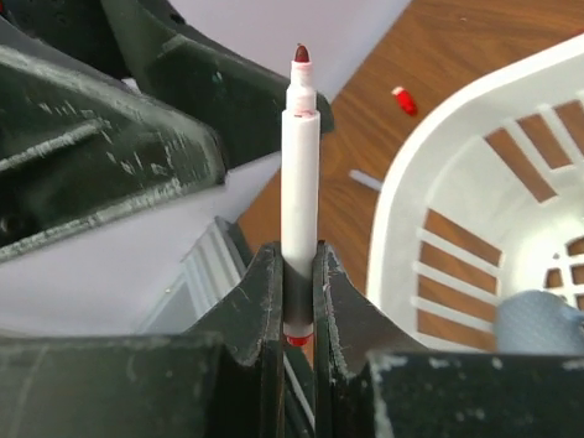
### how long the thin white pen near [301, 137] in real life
I'd guess 3 inches.

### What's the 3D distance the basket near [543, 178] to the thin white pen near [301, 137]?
Just about 11 inches.

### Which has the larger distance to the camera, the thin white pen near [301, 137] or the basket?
That's the basket.

